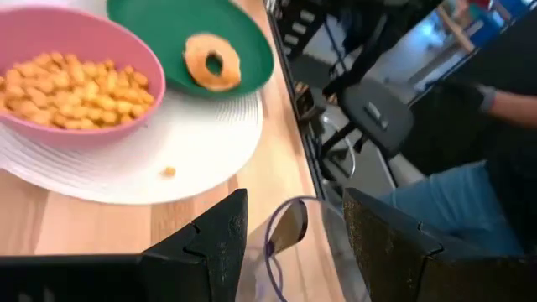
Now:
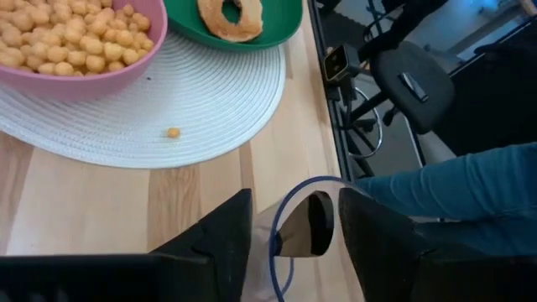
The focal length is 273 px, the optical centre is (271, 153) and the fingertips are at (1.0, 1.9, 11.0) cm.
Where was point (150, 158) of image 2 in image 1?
[150, 194]
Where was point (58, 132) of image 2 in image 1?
[71, 177]
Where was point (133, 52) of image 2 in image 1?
[140, 106]
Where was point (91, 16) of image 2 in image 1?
[101, 78]
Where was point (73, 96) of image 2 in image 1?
[89, 146]
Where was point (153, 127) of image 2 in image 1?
[152, 168]
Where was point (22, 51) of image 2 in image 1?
[50, 112]
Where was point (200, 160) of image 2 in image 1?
[194, 194]
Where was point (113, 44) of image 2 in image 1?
[123, 101]
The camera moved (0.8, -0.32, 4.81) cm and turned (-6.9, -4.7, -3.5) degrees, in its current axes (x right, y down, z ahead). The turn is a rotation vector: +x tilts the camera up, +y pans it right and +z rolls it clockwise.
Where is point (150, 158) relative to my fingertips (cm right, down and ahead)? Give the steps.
In image 1: (150, 194)
Lens distortion: small
Without the rotation = (150, 194) rotated by (6.9, 4.7, 3.5) degrees = (176, 154)
Shift in x = 176 − 150 = 26 px
Pixels from centre = 176 − 271 = -95 px
Depth = (focal length × move right − pixels from centre × move ahead) ÷ shift = (273 × 0.8 − (-95) × 4.81) ÷ 26 = (218.4 − (-456.95)) ÷ 26 = 675.35 ÷ 26 = 26.0 cm
Right of the camera = (x − centre x) × depth ÷ focal length = (150 − 271) × 26.0 ÷ 273 = -11.5 cm
Down from the camera = (y − centre y) × depth ÷ focal length = (158 − 153) × 26.0 ÷ 273 = 0.5 cm
From the fingertips = (right, down, depth) − fingertips = (-11.5, 0.5, 26.0) − (1.0, 1.9, 11.0) = (-12.5, -1.4, 15.0) cm
Between the fingers? no
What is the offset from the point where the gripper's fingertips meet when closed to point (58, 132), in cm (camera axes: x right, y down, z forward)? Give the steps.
In image 1: (71, 177)
Lens distortion: small
Without the rotation = (71, 177) rotated by (6.9, 4.7, 3.5) degrees = (104, 133)
Shift in x = 104 − 58 = 46 px
Pixels from centre = 104 − 271 = -167 px
Depth = (focal length × move right − pixels from centre × move ahead) ÷ shift = (273 × 0.8 − (-167) × 4.81) ÷ 46 = (218.4 − (-803.27)) ÷ 46 = 1021.67 ÷ 46 = 22.2 cm
Right of the camera ≈ -17.6 cm
Down from the camera ≈ -1.7 cm
From the fingertips = (right, down, depth) − fingertips = (-17.6, -1.7, 22.2) − (1.0, 1.9, 11.0) = (-18.6, -3.6, 11.2) cm
Between the fingers? no
